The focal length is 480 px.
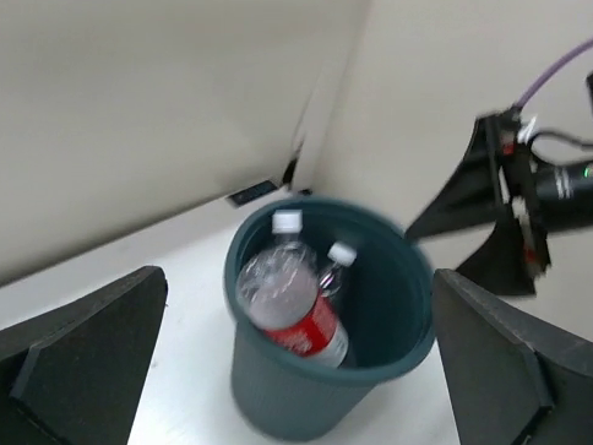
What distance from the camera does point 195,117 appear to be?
0.700 meters

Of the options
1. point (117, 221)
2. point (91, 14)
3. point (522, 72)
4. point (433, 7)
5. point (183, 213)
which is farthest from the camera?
point (183, 213)

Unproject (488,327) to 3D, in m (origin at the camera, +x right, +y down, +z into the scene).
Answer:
(0.040, 0.022, 0.099)

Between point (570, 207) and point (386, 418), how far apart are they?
1.395ft

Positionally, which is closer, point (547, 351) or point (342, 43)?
point (547, 351)

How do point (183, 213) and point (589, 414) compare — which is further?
point (183, 213)

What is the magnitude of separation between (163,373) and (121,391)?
556mm

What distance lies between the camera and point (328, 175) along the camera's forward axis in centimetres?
95.7

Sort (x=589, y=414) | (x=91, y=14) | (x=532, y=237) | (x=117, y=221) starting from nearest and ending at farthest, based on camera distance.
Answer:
(x=589, y=414) → (x=532, y=237) → (x=91, y=14) → (x=117, y=221)

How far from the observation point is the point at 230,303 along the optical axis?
0.447 m

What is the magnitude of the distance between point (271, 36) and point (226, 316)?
1.346 feet

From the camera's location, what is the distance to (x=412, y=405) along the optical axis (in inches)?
26.84

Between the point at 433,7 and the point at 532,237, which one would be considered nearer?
the point at 532,237

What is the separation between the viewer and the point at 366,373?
1.385 ft

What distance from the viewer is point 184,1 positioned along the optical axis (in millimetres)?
556

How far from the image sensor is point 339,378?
0.414 metres

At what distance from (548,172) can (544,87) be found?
27.7 centimetres

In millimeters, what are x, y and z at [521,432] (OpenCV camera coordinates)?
(40, 37, 83)

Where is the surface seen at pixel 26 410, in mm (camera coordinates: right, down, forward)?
(-45, 31, 81)

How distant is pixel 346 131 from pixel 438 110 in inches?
8.05

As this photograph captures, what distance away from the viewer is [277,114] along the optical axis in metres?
0.812

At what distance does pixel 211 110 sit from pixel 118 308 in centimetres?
62.4

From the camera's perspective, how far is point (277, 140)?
86.6 cm
